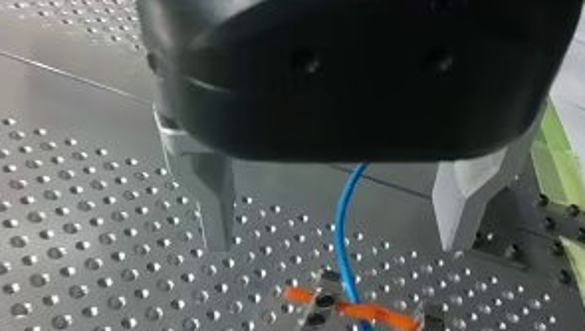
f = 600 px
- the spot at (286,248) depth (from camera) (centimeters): 37.7
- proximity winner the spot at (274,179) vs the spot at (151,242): spot at (151,242)
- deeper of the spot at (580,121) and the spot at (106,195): spot at (580,121)
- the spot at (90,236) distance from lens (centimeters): 33.8
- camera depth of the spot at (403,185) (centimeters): 47.1
